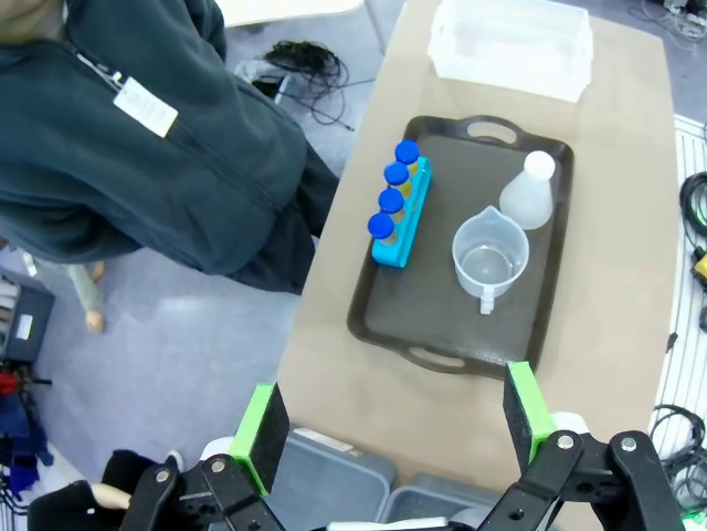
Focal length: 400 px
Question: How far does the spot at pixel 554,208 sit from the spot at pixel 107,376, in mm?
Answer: Roughly 2214 mm.

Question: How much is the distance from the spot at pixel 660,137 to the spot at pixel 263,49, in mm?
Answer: Roughly 2165 mm.

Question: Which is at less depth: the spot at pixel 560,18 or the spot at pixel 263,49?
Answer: The spot at pixel 560,18.

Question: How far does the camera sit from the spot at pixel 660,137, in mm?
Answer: Roughly 553 mm.

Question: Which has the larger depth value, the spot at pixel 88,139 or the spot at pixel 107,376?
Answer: The spot at pixel 107,376.

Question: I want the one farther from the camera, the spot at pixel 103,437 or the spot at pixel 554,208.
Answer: The spot at pixel 103,437.

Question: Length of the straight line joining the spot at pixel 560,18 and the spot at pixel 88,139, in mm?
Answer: Roughly 836 mm.

